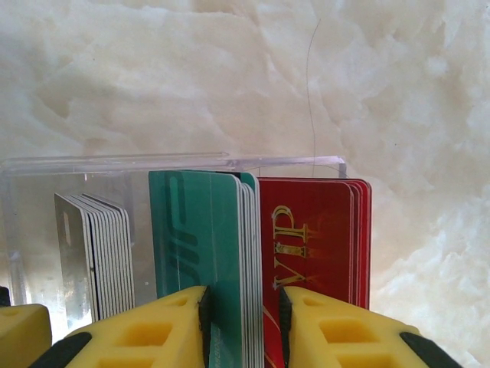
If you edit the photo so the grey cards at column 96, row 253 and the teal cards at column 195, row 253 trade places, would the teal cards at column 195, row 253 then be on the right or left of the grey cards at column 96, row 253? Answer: Left.
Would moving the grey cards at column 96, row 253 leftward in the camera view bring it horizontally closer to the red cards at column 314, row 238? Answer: No.
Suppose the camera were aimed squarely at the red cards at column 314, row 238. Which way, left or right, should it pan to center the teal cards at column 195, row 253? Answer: Left.
